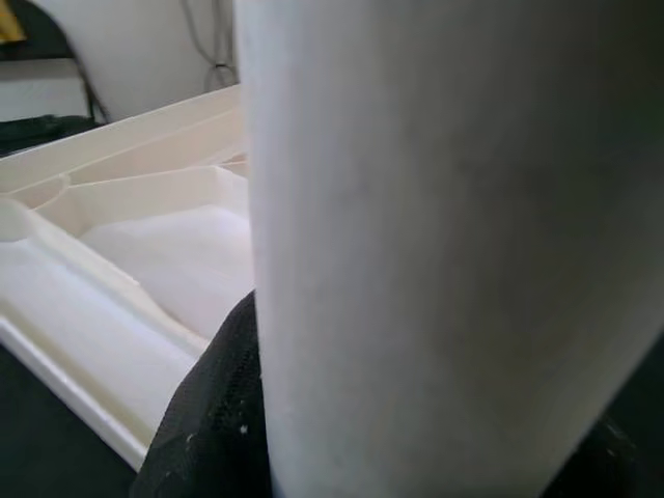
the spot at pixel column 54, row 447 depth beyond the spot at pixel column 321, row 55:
10.1 cm
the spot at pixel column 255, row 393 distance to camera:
6.1 cm
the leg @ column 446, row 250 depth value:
5.1 cm
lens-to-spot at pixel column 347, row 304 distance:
5.4 cm
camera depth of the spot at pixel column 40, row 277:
18.6 cm
